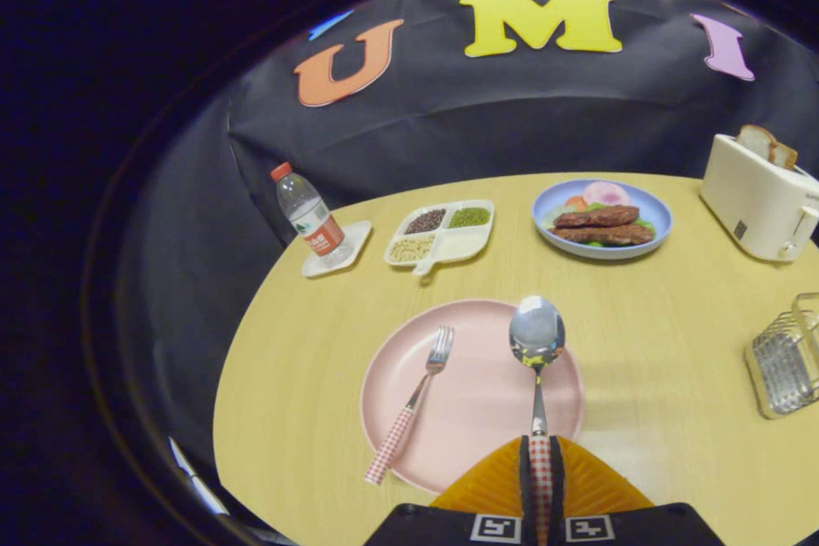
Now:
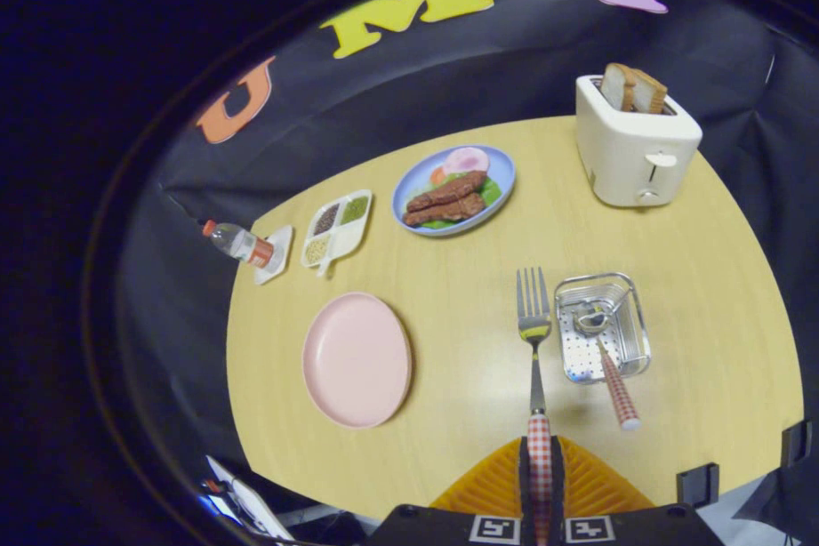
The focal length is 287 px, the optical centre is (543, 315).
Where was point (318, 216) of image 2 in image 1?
[414, 216]
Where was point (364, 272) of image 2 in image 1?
[485, 282]
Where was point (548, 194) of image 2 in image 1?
[696, 240]
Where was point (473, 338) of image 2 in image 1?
[656, 376]
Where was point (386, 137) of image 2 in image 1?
[494, 162]
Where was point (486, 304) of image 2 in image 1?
[666, 338]
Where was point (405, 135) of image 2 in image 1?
[514, 166]
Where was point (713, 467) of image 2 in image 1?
out of view
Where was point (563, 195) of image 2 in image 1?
[709, 243]
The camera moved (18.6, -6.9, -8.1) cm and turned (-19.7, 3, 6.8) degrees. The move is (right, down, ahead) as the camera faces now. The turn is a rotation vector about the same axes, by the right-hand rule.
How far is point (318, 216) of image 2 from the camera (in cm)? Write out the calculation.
In image 1: (414, 216)
Lens distortion: too large to triangulate
Depth by eye ≈ 41.3 cm
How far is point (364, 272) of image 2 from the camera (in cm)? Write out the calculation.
In image 1: (485, 282)
Lens distortion: too large to triangulate
Depth by eye ≈ 38.9 cm
